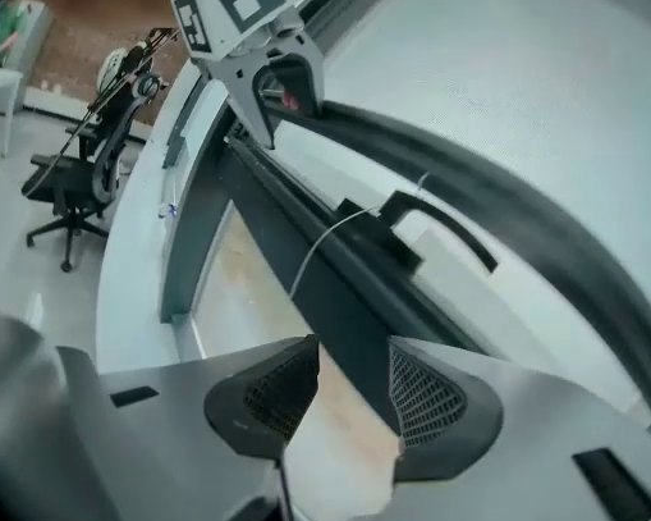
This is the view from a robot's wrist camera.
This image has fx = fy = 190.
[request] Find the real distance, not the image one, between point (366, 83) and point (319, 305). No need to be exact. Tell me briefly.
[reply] 36 centimeters
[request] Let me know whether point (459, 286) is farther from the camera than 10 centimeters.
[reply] yes
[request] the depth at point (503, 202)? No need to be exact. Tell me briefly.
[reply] It's 9 centimeters away.
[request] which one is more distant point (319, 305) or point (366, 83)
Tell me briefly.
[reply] Point (366, 83) lies farther out.
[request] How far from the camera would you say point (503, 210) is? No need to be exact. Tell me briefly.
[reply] It's 9 centimeters away.
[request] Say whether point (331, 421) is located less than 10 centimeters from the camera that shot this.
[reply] no
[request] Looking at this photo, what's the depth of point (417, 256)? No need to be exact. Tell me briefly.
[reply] The depth is 17 centimeters.
